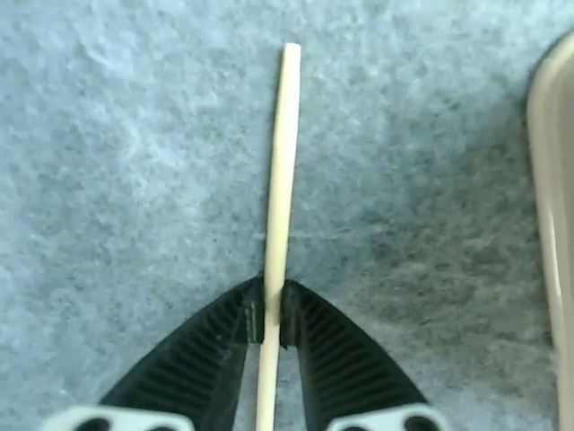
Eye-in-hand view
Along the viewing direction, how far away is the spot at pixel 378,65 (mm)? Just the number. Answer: 98
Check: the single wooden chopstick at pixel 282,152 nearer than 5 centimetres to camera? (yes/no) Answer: no
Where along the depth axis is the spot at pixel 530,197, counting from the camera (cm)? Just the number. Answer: 11.1
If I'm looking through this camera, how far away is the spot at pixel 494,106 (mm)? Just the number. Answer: 102
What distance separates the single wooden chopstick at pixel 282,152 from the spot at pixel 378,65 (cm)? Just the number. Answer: 3.1
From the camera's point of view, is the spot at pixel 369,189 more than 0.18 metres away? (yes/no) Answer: no
